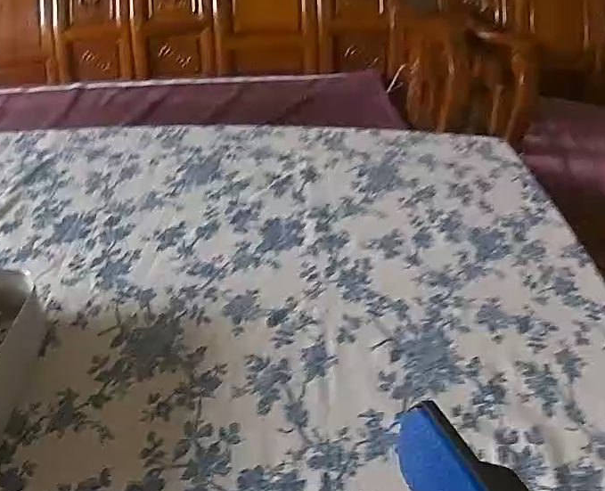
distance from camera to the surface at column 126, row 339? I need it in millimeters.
It's roughly 440mm from the lens.

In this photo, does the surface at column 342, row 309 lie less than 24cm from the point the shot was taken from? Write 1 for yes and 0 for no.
0

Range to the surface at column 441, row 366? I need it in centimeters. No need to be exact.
44cm.

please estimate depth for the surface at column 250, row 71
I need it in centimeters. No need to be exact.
It's 139cm away.

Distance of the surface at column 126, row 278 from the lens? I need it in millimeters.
505mm from the camera.

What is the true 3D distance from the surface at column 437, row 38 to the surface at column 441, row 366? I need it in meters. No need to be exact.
Straight line: 0.69m.

